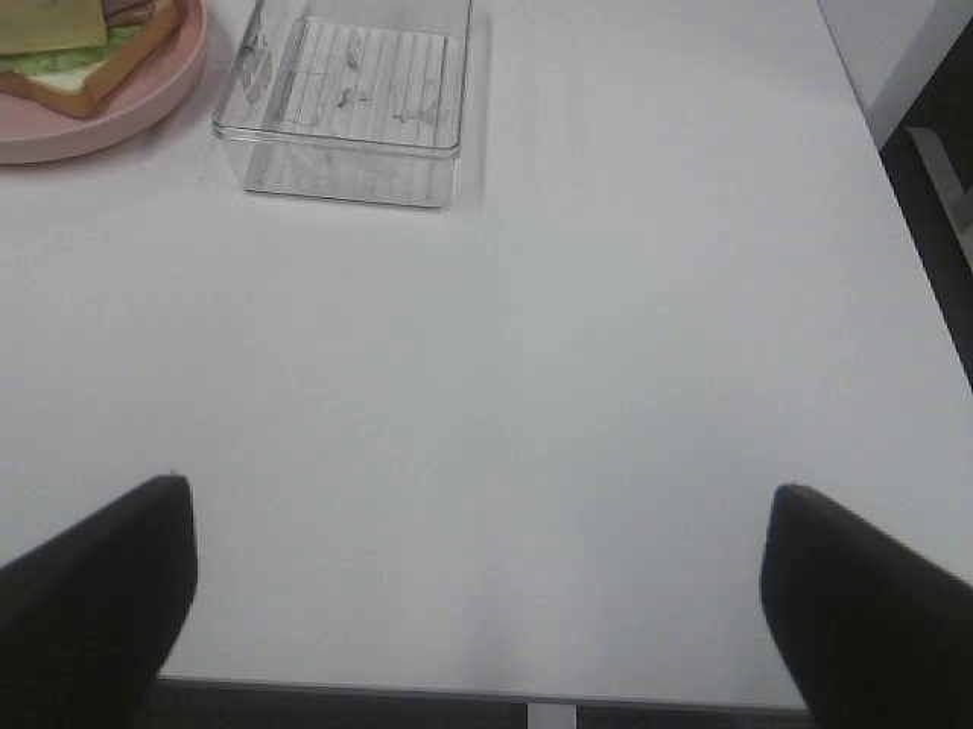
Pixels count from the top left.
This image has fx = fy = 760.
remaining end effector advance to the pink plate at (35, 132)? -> About 35.9 cm
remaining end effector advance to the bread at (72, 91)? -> About 36.2 cm
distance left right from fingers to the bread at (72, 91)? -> 22.9 cm to the left
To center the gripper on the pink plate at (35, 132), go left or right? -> Left
